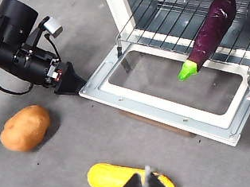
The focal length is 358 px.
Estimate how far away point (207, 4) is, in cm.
70.9
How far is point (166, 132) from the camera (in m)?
0.599
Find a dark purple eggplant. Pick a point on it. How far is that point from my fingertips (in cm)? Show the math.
Where the fingertips would meet: at (144, 181), depth ~ 13.4 cm
Dark purple eggplant: at (212, 30), depth ~ 54.6 cm
Forward = object depth - fingertip depth = 54.6 - 13.4 = 41.2 cm
Right of the fingertips ~ 10.2 cm
Down from the fingertips ~ -15.1 cm
Straight-line distance = sqrt(forward**2 + right**2 + down**2) = sqrt(41.2**2 + 10.2**2 + (-15.1)**2) = 45.0 cm
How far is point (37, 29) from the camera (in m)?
0.611
